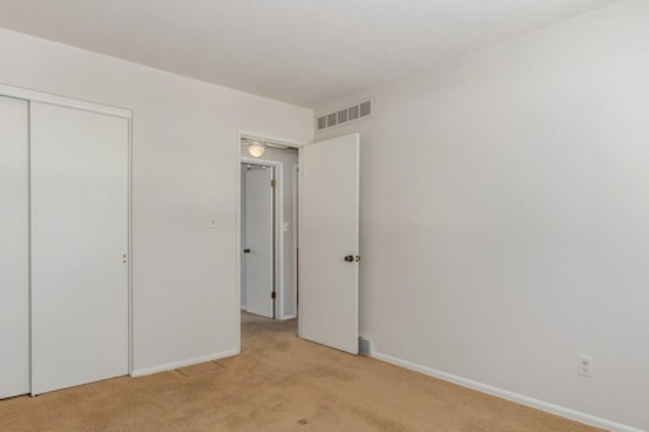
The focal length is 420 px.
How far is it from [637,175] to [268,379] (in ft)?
9.03

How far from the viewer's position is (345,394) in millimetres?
2923

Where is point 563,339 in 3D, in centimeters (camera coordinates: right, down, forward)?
(149, 77, 264)

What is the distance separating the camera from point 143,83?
3.41m

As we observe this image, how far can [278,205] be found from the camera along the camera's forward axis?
539 centimetres

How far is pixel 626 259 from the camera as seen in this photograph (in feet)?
7.90

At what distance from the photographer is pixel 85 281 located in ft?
10.2

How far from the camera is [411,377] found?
10.8ft

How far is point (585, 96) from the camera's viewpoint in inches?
102

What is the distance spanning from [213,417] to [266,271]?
119 inches

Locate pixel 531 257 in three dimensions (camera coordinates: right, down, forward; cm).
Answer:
(136, 28, 280)

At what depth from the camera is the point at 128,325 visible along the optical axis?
3.28 m

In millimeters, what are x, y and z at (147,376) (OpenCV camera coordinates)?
(-1404, 1272, 3271)

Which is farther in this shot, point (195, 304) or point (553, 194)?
point (195, 304)

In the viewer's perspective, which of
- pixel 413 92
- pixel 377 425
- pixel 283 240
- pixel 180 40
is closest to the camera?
pixel 377 425

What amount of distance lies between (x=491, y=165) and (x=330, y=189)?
1585 mm

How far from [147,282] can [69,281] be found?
0.55m

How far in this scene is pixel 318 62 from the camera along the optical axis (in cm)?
331

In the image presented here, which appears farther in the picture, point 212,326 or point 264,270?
point 264,270

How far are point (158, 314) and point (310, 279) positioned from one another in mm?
1542

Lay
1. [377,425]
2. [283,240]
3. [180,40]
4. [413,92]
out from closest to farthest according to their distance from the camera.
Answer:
[377,425]
[180,40]
[413,92]
[283,240]

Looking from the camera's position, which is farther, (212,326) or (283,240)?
(283,240)

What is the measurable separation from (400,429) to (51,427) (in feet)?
6.69
